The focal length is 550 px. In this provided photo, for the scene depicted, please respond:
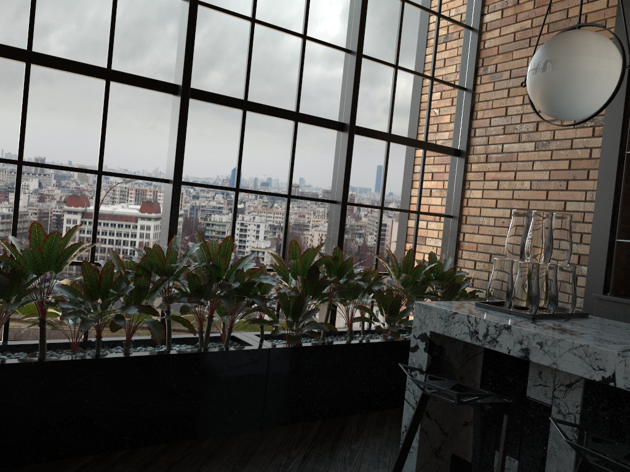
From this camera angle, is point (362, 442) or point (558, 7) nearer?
point (362, 442)

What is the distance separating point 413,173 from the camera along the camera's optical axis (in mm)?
4324

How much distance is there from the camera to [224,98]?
3.36m

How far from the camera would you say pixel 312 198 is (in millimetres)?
3796

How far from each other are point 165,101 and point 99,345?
4.70 ft

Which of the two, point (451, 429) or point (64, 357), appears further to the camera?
point (64, 357)

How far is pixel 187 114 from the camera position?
3170 millimetres

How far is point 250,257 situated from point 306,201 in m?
0.89

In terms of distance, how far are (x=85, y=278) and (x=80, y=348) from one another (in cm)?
44

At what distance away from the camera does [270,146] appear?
3.59 meters

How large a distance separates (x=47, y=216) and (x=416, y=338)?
2.01 m

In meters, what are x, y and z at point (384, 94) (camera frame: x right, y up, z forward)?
(0.52, 1.06, 4.09)

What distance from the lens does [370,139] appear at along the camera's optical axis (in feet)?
13.3

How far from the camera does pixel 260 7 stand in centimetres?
347

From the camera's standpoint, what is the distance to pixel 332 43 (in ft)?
12.5

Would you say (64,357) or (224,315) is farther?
(224,315)

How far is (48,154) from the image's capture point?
2.86m

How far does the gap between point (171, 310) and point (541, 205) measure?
105 inches

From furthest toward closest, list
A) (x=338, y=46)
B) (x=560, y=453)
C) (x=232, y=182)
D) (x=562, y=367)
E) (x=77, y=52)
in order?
(x=338, y=46) → (x=232, y=182) → (x=77, y=52) → (x=560, y=453) → (x=562, y=367)

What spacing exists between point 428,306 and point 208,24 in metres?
2.20

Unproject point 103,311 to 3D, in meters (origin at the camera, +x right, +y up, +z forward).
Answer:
(-0.98, -0.35, 2.52)

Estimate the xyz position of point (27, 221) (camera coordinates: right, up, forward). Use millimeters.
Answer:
(-1490, 75, 2826)

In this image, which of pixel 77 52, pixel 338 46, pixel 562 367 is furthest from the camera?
pixel 338 46
